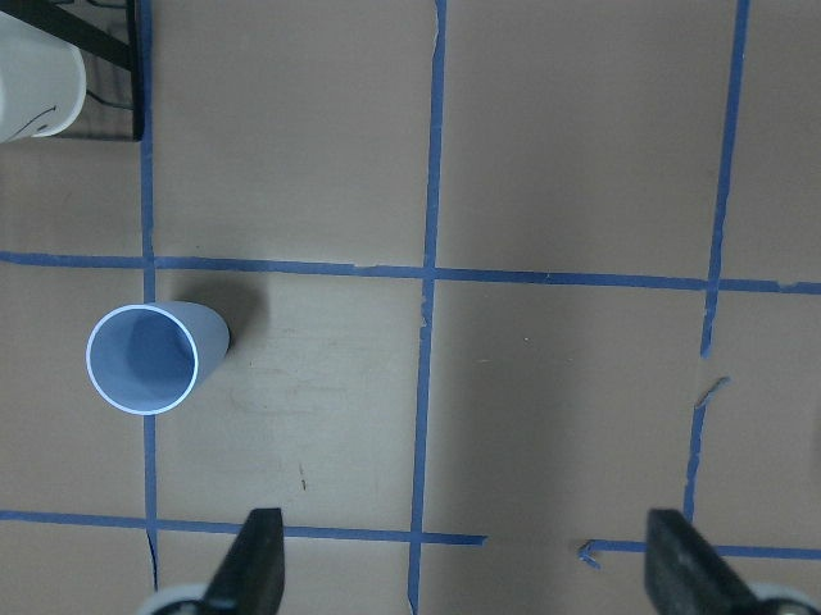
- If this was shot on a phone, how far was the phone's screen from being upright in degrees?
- approximately 83°
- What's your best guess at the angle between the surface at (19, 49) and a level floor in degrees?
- approximately 85°
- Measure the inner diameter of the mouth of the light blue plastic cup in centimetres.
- approximately 7.3 centimeters
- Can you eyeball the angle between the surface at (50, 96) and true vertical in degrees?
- approximately 3°
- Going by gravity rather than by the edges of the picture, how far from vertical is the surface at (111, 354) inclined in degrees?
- approximately 5°
